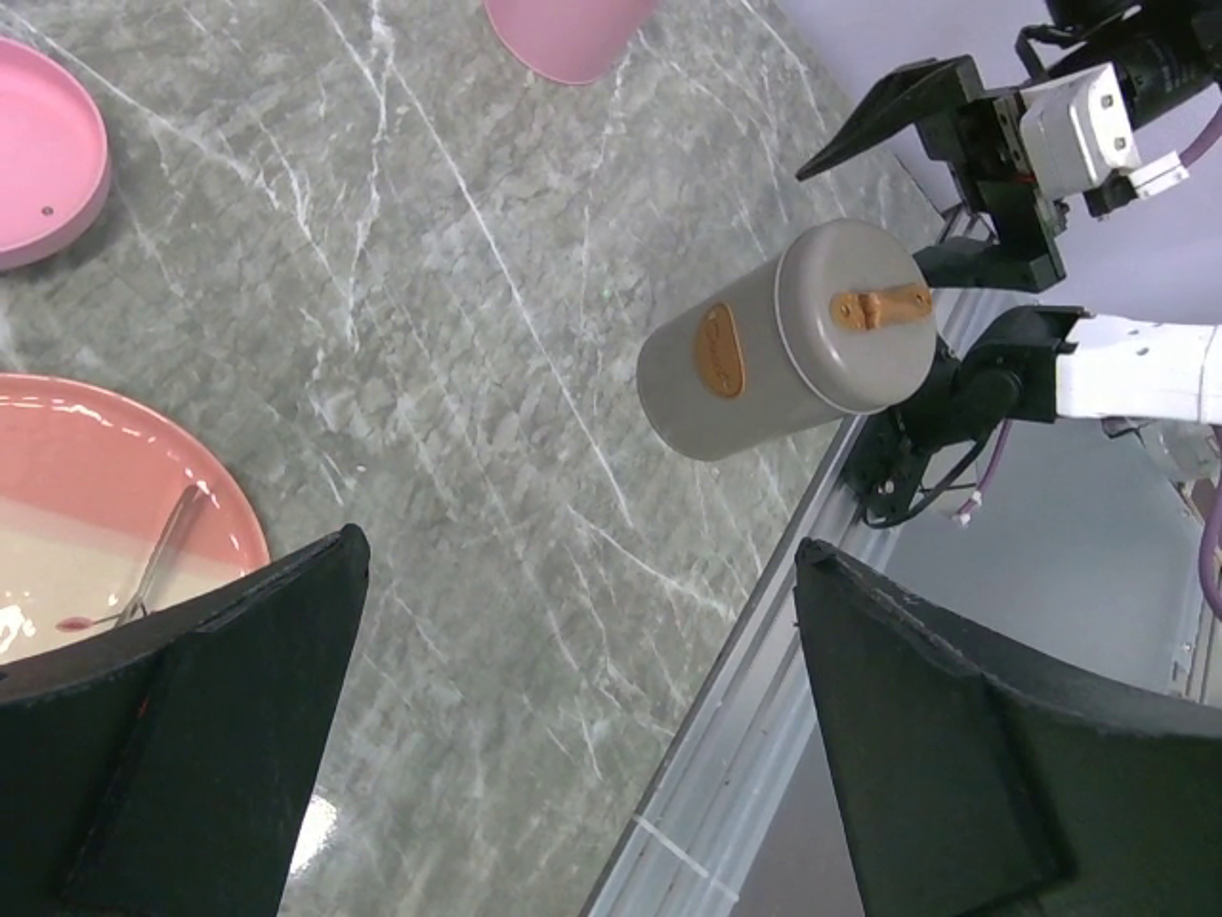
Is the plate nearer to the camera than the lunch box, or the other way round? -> The plate.
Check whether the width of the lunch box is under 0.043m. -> Nope.
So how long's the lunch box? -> ~0.191m.
